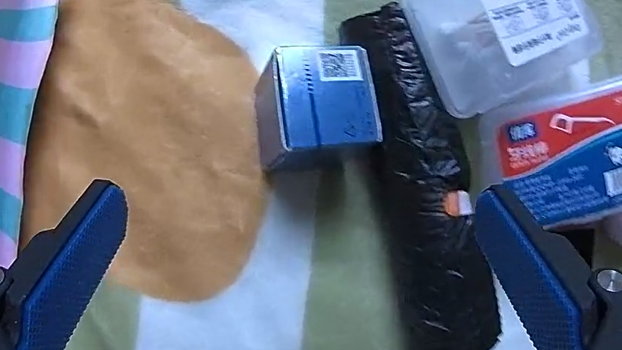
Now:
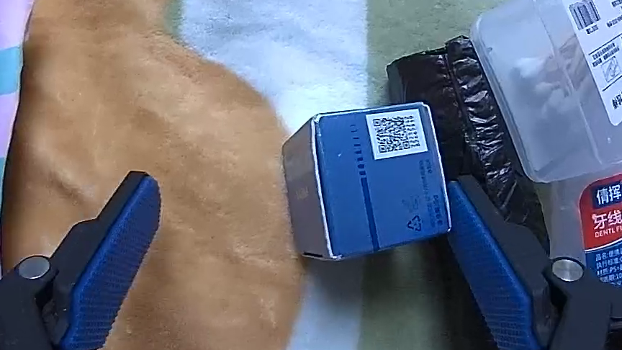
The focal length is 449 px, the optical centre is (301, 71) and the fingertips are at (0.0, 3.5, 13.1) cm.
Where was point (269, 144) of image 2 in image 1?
[244, 84]
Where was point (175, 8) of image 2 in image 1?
out of view
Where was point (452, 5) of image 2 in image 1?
out of view
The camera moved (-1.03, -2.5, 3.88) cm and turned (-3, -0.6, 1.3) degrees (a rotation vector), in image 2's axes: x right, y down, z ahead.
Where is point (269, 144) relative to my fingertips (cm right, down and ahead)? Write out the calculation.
Match in image 1: (244, 84)
Lens distortion: small
Without the rotation = (244, 84) rotated by (3, 0.6, -1.3) degrees = (249, 62)
Parallax in y = 62 - 144 = -82 px
Pixels from centre = 62 - 71 = -9 px
Depth = (focal length * move down - pixels from centre * move ahead) / parallax = (449 * (-2.5) - (-9) * 3.88) / (-82) = (-1122.5 - (-34.92)) / (-82) = -1087.58 / (-82) = 13.3 cm
Right of the camera = (x - centre x) * depth / focal length = (269 - 301) * 13.3 / 449 = -0.9 cm
Down from the camera = (y - centre y) * depth / focal length = (144 - 71) * 13.3 / 449 = 2.2 cm
From the fingertips = (right, down, depth) - fingertips = (-0.9, 2.2, 13.3) - (0.0, 3.5, 13.1) = (-0.9, -1.3, 0.2) cm
Between the fingers? maybe
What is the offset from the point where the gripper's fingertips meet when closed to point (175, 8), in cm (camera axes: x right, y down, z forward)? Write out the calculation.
Match in image 1: out of view, so can't triangulate
Depth ~ 13.8 cm
Right of the camera = (x - centre x) * depth / focal length = (175 - 301) * 13.8 / 449 = -3.9 cm
Down from the camera = (y - centre y) * depth / focal length = (8 - 71) * 13.8 / 449 = -1.9 cm
From the fingertips = (right, down, depth) - fingertips = (-3.9, -1.9, 13.8) - (0.0, 3.5, 13.1) = (-3.9, -5.4, 0.7) cm
Between the fingers? no
